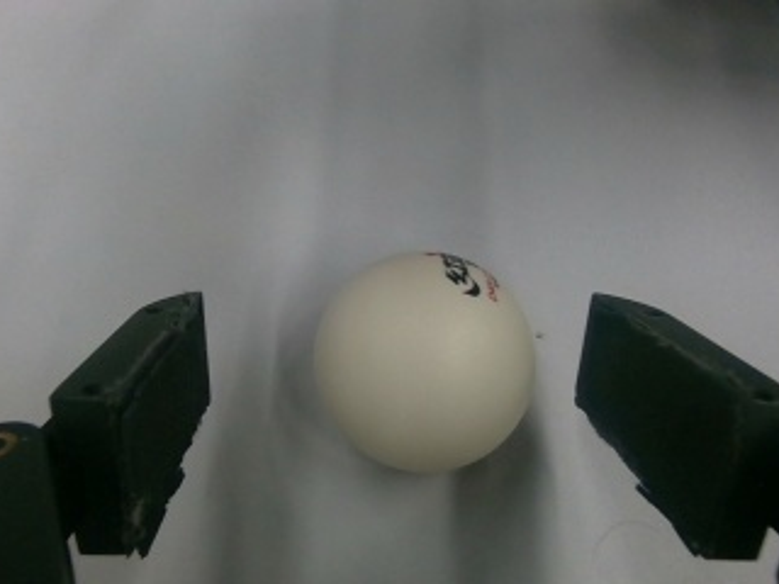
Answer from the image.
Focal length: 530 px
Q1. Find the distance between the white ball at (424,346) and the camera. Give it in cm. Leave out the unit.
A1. 8.4

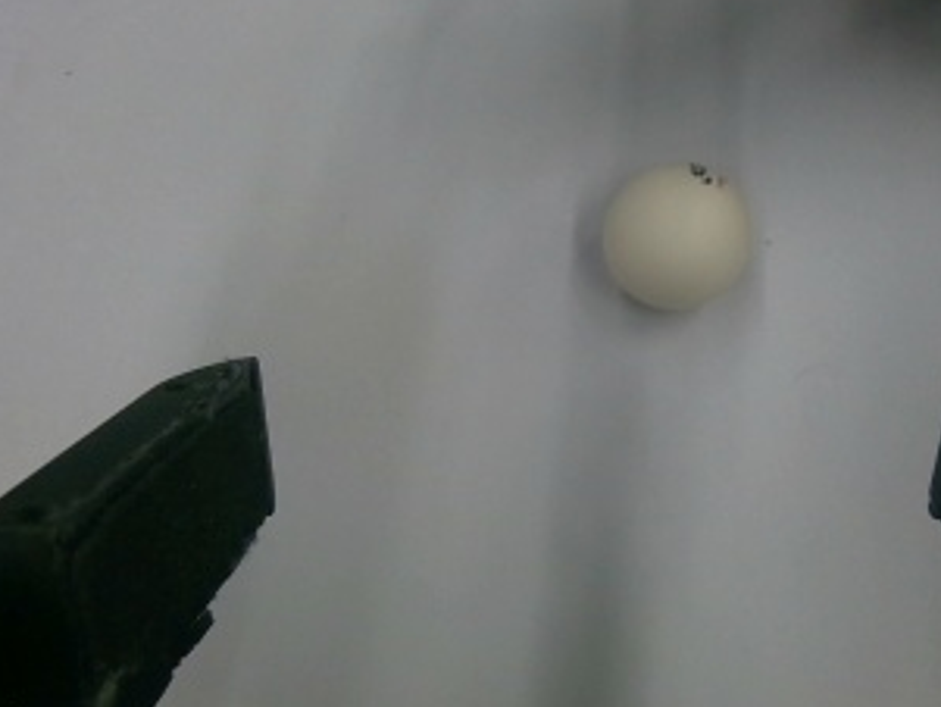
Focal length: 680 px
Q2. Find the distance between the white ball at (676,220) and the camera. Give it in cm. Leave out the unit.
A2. 17.4

